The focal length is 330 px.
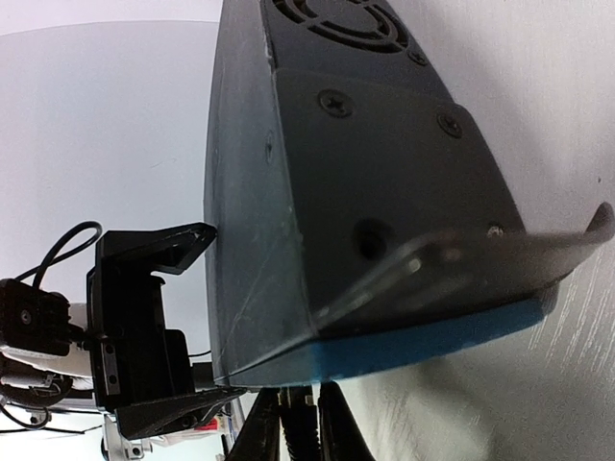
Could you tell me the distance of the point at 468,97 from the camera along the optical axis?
2.43 inches

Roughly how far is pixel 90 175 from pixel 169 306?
1.270 feet

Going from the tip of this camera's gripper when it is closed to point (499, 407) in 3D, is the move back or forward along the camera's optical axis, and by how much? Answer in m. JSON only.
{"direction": "back", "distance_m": 0.040}

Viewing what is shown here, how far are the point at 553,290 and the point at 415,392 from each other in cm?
5.2

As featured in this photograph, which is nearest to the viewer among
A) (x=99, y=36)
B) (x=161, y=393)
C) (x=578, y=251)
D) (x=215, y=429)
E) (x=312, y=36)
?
(x=578, y=251)

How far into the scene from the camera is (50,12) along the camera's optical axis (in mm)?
489

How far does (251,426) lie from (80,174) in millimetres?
807

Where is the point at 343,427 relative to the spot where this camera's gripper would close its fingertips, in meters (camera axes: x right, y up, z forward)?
(0.011, 0.006, -0.025)

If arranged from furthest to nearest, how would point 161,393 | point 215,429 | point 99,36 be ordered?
point 215,429
point 99,36
point 161,393

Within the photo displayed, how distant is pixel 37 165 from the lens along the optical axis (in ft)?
2.024

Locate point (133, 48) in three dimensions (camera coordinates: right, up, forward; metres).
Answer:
(-0.409, 0.446, 0.651)

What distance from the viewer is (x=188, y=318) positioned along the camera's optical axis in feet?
2.694

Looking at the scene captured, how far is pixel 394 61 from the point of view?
6.5 cm

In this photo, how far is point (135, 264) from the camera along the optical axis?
0.209 meters

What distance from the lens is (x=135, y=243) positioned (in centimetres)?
19.3

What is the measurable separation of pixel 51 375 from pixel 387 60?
299mm

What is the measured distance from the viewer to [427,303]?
3.5 centimetres

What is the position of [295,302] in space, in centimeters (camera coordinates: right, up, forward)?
(-0.1, -0.8, 3.7)

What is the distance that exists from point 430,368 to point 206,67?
32.57 inches

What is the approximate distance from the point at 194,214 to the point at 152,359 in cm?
61.5

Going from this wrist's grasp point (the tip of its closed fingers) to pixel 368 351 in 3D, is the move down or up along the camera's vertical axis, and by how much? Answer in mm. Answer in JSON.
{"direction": "up", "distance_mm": 38}

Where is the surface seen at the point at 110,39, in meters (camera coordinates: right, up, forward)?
(-0.466, 0.470, 0.625)

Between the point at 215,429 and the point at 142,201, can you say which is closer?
the point at 142,201

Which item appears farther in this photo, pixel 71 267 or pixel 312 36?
pixel 71 267

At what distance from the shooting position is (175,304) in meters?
0.801

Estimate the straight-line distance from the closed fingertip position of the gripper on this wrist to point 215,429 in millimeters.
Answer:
937

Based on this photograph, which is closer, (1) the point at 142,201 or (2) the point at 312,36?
(2) the point at 312,36
